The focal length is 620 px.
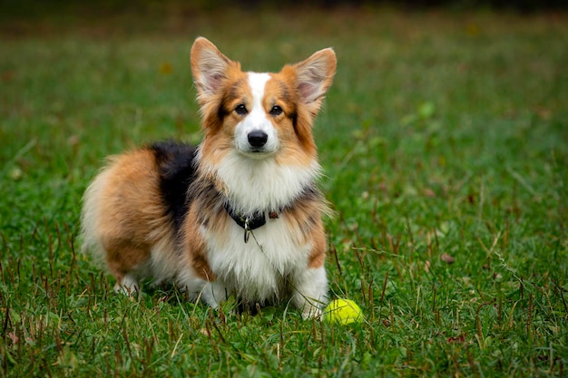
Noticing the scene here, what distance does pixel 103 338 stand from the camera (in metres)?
3.12

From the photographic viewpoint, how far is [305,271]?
11.9ft

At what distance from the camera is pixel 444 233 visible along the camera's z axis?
15.2 feet

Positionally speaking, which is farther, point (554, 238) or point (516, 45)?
point (516, 45)

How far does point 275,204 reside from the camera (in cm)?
355

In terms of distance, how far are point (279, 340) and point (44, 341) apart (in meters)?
1.17

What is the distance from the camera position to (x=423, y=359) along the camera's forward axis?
2951mm

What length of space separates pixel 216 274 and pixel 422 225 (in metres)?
2.00

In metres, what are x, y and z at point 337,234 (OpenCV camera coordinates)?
(0.41, 0.35, 4.76)

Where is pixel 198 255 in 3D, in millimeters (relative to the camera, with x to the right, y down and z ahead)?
(-501, 387, 3635)

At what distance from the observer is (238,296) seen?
368 cm

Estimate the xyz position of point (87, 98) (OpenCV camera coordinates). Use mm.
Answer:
(-2861, -1321, 9062)

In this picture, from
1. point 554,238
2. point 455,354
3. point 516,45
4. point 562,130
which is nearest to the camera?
point 455,354

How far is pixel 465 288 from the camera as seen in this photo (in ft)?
12.5

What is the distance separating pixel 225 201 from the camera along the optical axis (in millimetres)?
3580

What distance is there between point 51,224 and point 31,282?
0.93 m

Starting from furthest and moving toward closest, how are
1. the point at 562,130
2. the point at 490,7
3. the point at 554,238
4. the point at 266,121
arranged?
1. the point at 490,7
2. the point at 562,130
3. the point at 554,238
4. the point at 266,121

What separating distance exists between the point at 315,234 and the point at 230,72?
42.8 inches

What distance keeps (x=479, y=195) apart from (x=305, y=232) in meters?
2.42

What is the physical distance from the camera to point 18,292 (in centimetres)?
364

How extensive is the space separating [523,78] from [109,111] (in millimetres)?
6474

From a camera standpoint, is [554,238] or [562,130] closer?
[554,238]

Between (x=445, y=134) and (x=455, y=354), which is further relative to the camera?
(x=445, y=134)
